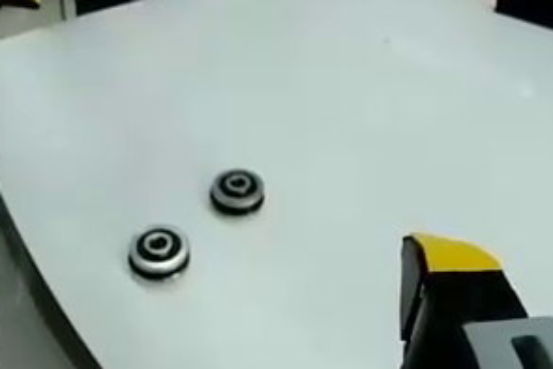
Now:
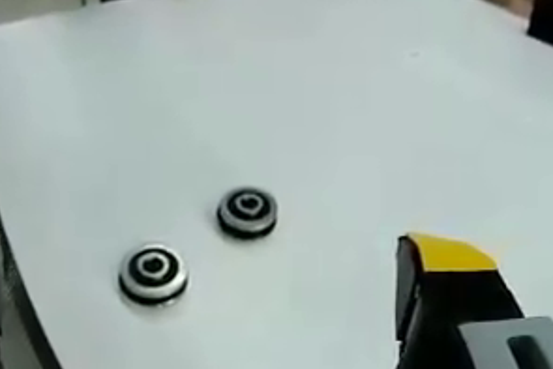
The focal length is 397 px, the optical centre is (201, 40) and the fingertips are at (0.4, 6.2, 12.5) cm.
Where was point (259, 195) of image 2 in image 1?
[247, 175]
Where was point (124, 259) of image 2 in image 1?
[132, 240]
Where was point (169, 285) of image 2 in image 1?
[173, 260]
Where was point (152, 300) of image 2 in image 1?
[159, 275]
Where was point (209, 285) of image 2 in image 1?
[208, 259]
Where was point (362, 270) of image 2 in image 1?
[349, 237]
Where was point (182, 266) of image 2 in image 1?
[184, 243]
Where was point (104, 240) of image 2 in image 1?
[109, 224]
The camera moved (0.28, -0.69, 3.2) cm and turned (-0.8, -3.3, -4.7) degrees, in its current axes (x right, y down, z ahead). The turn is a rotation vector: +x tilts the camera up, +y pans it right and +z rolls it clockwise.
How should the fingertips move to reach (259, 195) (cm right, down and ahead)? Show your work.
Same point in image 1: (247, 175)
Lens distortion: too large to triangulate
Depth by eye ≈ 27.5 cm
Right of the camera ≈ 4.3 cm
Down from the camera ≈ 11.5 cm
Offset = (right, down, depth) − fingertips = (4.3, 11.5, 27.5) − (0.4, 6.2, 12.5) = (3.9, 5.3, 15.0) cm
Would closing now pinch that exact spot? no
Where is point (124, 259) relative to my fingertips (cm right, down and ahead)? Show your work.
Same point in image 1: (132, 240)
Lens distortion: too large to triangulate
Depth by eye ≈ 22.0 cm
Right of the camera ≈ -4.8 cm
Down from the camera ≈ 13.8 cm
Offset = (right, down, depth) − fingertips = (-4.8, 13.8, 22.0) − (0.4, 6.2, 12.5) = (-5.2, 7.6, 9.5) cm
Would closing now pinch that exact spot? no
